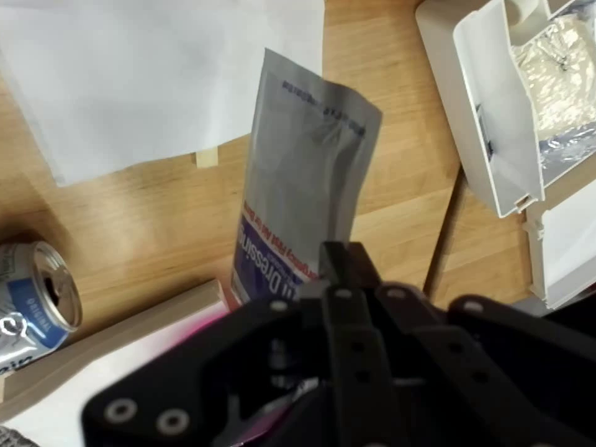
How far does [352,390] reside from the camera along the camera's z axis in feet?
0.272

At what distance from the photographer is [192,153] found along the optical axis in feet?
0.899

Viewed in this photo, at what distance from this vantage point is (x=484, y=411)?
79mm

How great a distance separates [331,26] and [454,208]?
0.779 feet

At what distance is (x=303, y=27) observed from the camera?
253mm

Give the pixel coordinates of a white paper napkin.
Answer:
(144, 74)

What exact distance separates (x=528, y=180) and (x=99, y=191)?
1.059ft

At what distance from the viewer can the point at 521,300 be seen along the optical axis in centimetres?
63.0

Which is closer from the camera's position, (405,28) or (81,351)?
(405,28)

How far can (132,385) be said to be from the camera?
87 mm

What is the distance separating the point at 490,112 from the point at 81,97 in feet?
0.916

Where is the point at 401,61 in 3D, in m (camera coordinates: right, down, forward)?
(0.067, -0.106, 0.302)

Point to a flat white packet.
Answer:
(303,161)

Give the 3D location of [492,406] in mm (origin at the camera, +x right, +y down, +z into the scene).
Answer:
(33, 31, 80)

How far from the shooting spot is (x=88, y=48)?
0.696 feet

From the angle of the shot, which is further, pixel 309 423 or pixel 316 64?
pixel 316 64

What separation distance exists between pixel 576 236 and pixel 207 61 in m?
0.517

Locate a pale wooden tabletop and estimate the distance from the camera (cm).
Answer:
[162,211], 29.2 cm

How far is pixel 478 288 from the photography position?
556 mm

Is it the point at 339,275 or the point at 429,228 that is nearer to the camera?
the point at 339,275
